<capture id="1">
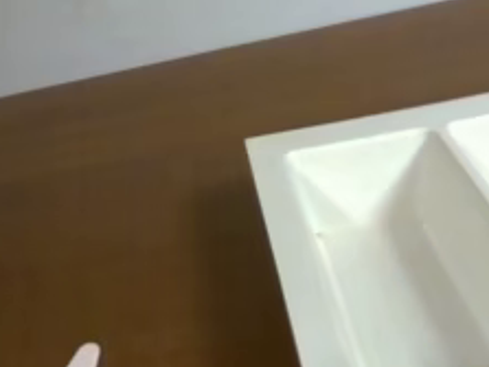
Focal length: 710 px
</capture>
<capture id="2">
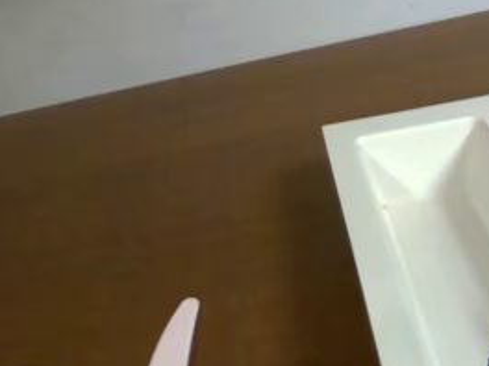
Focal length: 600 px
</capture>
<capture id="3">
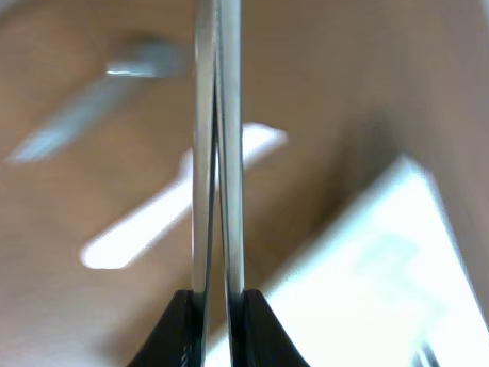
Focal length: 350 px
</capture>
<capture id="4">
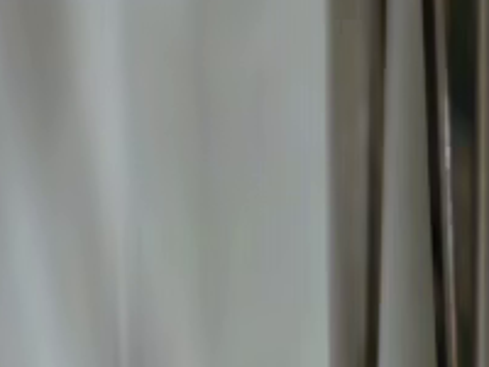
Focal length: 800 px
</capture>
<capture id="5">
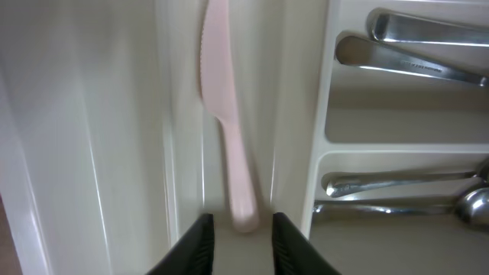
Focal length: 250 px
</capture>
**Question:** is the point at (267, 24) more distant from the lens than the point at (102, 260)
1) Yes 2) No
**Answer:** 2

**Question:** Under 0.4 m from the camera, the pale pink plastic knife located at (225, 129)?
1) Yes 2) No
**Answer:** 1

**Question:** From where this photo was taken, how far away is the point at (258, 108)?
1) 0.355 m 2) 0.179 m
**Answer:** 2

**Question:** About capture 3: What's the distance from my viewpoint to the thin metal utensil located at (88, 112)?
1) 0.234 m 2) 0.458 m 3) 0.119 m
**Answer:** 1

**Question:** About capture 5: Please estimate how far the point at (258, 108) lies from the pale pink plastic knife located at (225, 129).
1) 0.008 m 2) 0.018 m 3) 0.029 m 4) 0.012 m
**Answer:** 3

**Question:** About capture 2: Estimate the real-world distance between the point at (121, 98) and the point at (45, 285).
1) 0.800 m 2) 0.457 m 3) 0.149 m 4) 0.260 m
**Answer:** 4

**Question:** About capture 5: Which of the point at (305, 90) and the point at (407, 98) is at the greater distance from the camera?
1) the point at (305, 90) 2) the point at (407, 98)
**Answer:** 2

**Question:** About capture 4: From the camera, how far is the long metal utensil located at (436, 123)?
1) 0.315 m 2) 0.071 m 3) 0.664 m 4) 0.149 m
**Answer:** 4

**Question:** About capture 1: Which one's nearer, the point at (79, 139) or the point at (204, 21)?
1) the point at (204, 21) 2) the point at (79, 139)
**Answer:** 2

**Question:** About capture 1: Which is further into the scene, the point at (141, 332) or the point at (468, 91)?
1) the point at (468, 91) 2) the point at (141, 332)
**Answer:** 1

